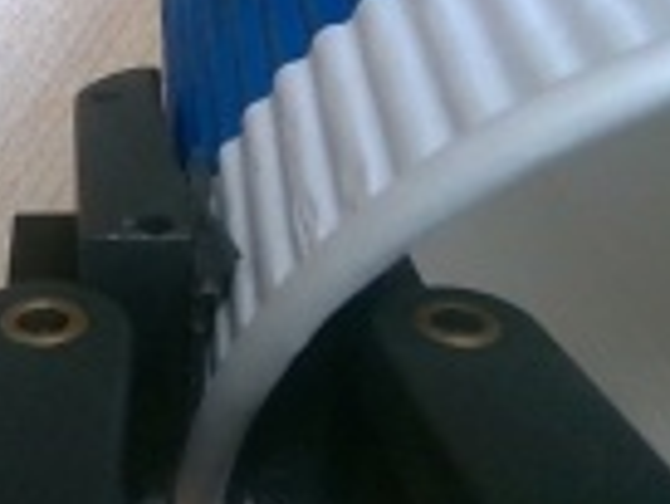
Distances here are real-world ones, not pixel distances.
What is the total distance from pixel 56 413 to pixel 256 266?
0.022 metres

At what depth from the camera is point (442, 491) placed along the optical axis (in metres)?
0.068

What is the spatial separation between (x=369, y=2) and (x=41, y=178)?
0.326 ft

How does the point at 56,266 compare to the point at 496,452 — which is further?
the point at 56,266

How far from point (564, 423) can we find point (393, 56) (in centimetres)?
3.0

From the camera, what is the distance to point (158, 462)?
8.8cm

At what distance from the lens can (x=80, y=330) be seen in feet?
0.244

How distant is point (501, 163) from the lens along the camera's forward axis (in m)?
0.075

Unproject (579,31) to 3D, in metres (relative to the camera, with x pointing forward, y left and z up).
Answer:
(0.078, -0.017, 0.015)

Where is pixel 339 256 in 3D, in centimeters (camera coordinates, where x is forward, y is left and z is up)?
(7.8, 0.0, 0.0)

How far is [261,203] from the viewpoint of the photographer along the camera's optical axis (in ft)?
0.277

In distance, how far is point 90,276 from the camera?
82 millimetres

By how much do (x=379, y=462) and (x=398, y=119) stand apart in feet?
0.082

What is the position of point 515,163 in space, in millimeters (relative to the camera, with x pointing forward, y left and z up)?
(75, -12, 6)

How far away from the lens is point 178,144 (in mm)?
98

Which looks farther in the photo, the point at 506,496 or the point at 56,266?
the point at 56,266

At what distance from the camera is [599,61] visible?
75 mm

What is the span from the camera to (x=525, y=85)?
76mm

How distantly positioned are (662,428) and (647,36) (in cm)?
8.1

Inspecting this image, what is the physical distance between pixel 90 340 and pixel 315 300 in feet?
0.055
